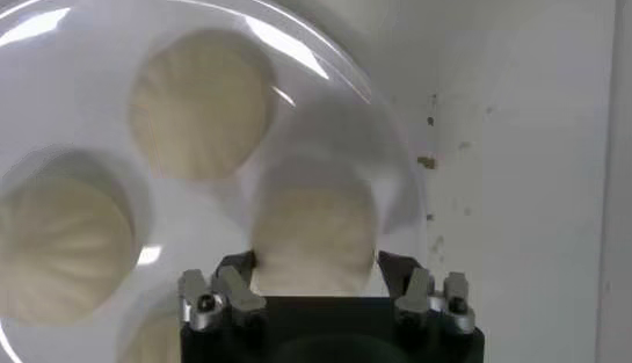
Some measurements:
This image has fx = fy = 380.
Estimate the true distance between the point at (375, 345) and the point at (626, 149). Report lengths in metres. approx. 0.284 metres
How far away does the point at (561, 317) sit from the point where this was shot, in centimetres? approx. 29.9 centimetres
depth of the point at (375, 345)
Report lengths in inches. approx. 5.2 inches
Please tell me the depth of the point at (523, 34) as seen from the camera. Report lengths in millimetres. approx. 280 millimetres
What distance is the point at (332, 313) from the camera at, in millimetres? approx. 153 millimetres
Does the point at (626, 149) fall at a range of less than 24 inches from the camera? yes
